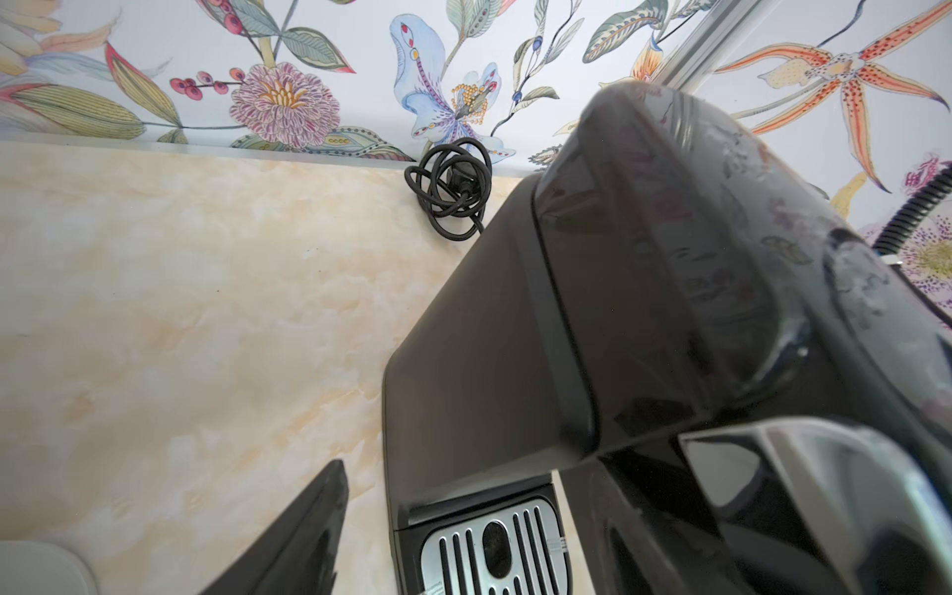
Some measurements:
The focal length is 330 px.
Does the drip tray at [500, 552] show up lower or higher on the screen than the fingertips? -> Lower
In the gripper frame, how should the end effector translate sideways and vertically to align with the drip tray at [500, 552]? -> Right 1.9 cm, down 15.3 cm
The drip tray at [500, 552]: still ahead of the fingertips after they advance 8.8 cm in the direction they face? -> No
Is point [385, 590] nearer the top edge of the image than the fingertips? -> No
